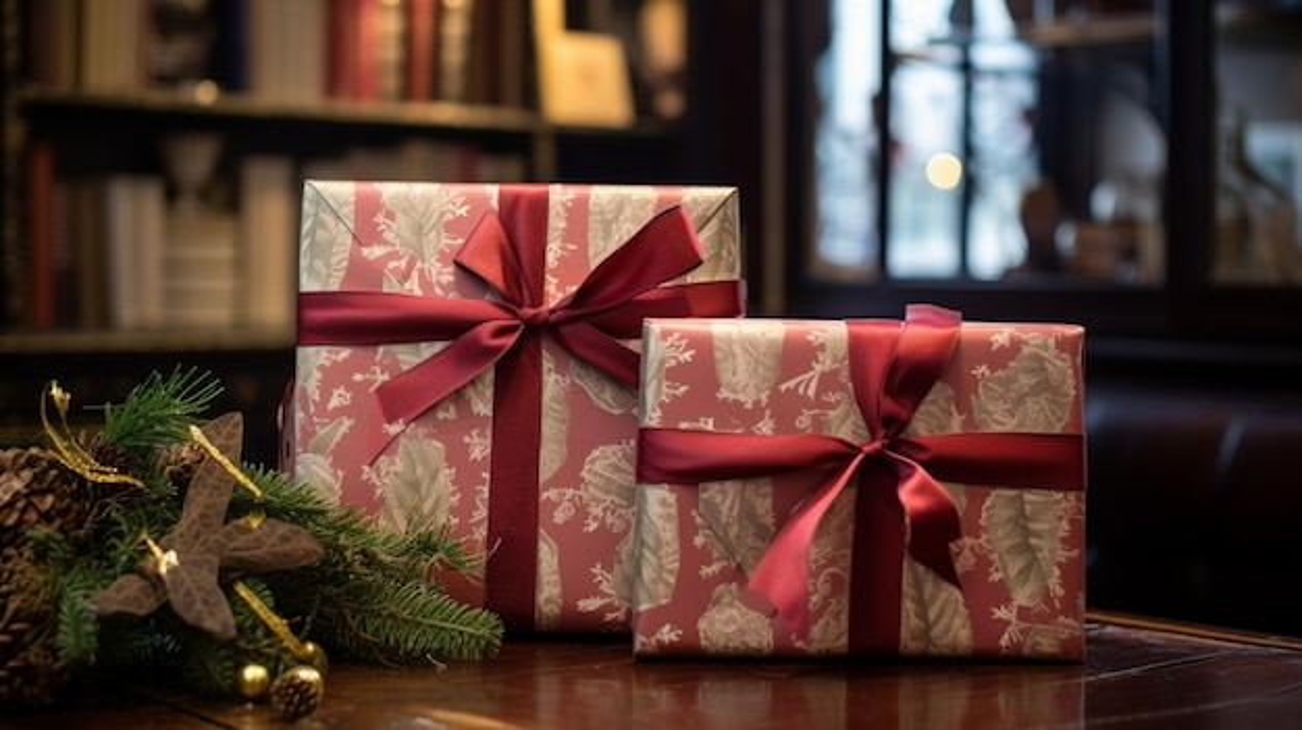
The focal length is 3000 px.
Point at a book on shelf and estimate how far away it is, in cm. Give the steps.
Pixel: (269, 240)
Opposite edges: (267, 154), (271, 327)
Apparent size = √((271 - 267)² + (327 - 154)²) = 173 px
Physical size ≈ 21.7 cm
Distance = focal length × physical size / apparent size = 3000 × 21.7 / 173 = 376.3 cm
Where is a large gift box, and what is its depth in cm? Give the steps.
Pixel: (500, 369)
Opposite edges: (475, 602), (516, 186)
Apparent size = √((516 - 475)² + (602 - 186)²) = 418 px
Physical size ≈ 24.8 cm
Distance = focal length × physical size / apparent size = 3000 × 24.8 / 418 = 178.0 cm
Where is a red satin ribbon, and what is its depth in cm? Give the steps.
Pixel: (880, 473)
Opposite edges: (639, 481), (1080, 435)
Apparent size = √((1080 - 639)² + (481 - 435)²) = 443 px
Physical size ≈ 25.2 cm
Distance = focal length × physical size / apparent size = 3000 × 25.2 / 443 = 170.7 cm
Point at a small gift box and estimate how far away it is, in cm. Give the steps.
Pixel: (862, 489)
Opposite edges: (641, 489), (1082, 489)
Apparent size = 1082 - 641 = 441 px
Physical size ≈ 25.1 cm
Distance = focal length × physical size / apparent size = 3000 × 25.1 / 441 = 170.7 cm
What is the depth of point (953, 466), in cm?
171.4
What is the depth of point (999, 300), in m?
3.48
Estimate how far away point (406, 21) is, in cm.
384.9
